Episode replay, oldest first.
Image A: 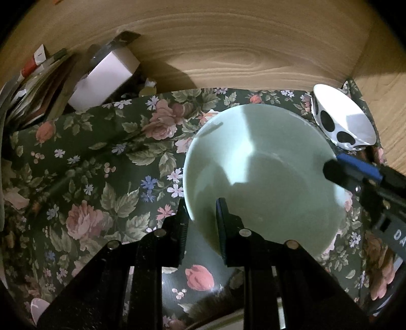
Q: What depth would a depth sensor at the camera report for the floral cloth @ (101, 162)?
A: 16 cm
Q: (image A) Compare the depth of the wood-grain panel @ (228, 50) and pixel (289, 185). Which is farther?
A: the wood-grain panel @ (228, 50)
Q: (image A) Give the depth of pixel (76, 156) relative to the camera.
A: 11 cm
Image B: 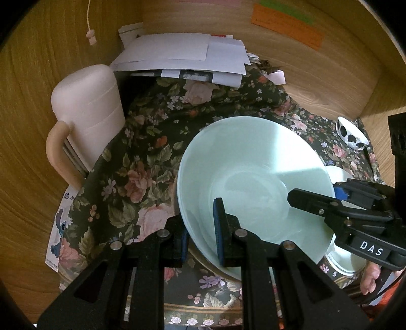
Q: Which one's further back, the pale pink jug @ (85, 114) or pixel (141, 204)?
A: pixel (141, 204)
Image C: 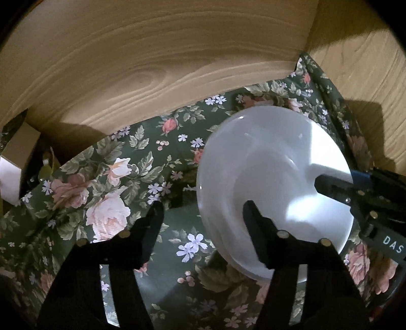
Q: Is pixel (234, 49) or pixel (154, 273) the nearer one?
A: pixel (154, 273)
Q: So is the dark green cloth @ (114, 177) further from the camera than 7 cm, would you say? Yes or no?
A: yes
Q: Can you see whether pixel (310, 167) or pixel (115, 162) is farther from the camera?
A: pixel (115, 162)
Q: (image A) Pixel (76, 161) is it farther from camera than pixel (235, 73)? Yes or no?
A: no
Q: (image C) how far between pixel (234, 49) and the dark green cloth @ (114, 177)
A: 22 cm
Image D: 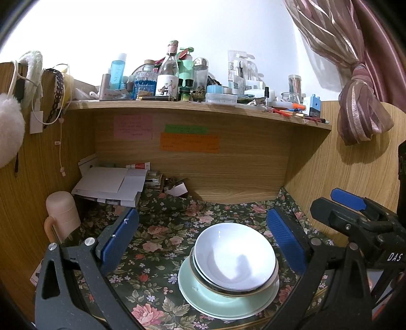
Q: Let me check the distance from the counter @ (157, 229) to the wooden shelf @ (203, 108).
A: 34 cm
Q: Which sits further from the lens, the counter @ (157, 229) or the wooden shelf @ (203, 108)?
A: the counter
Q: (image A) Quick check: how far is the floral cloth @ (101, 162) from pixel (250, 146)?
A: 17 cm
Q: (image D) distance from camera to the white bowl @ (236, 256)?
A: 26 cm
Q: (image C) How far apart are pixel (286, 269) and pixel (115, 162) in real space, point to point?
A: 19 cm
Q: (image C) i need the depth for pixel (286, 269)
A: 5 cm
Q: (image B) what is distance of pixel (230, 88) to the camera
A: 25 cm
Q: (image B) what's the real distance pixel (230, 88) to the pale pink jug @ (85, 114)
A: 23 cm
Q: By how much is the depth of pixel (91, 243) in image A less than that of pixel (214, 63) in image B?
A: 6 cm
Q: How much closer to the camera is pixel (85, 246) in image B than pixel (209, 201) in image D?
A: 50 cm
